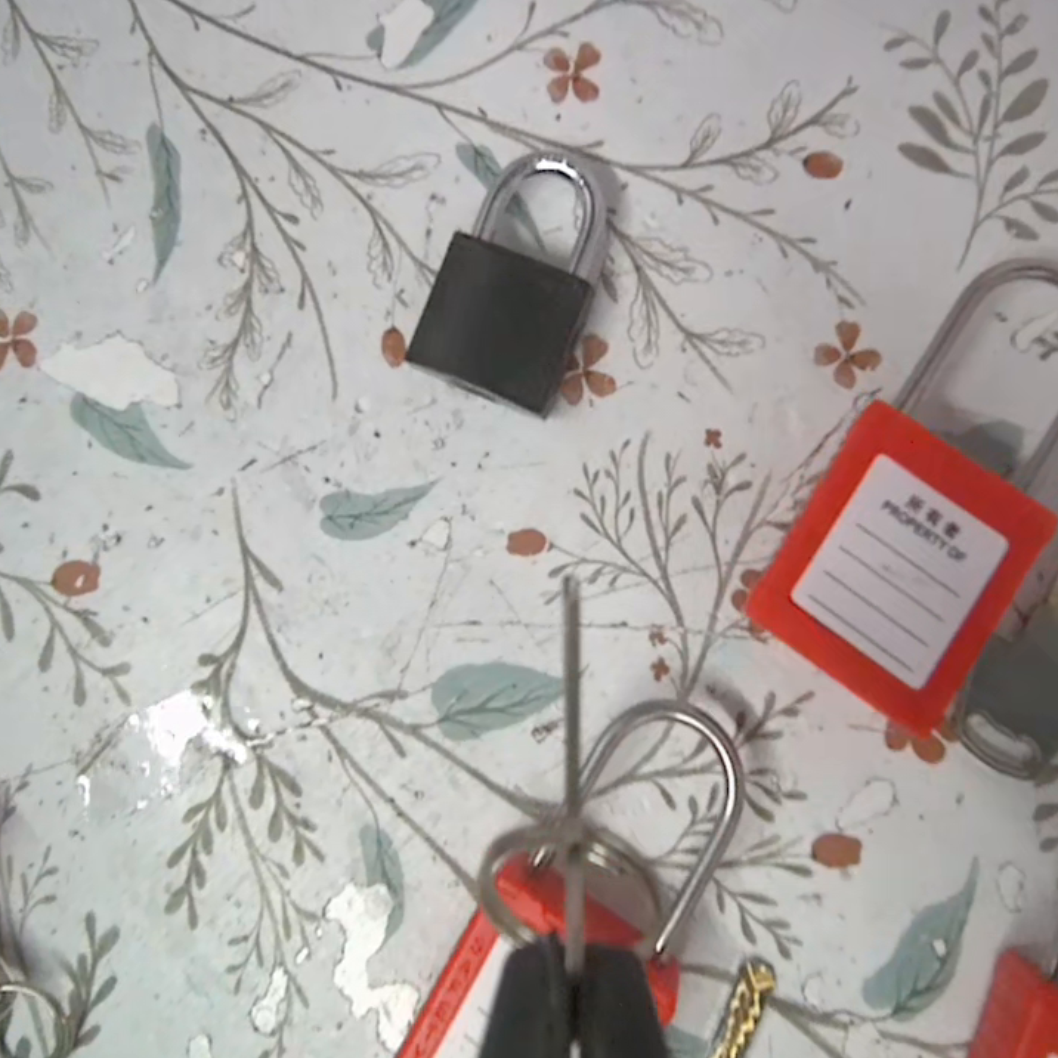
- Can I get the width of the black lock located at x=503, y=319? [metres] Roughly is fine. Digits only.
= 0.03
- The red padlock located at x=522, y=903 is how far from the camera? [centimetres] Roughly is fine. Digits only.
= 18
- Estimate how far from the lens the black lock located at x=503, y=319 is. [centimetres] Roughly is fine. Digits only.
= 20
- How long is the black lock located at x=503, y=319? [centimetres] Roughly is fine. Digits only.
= 5
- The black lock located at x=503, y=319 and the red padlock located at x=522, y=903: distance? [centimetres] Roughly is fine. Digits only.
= 10
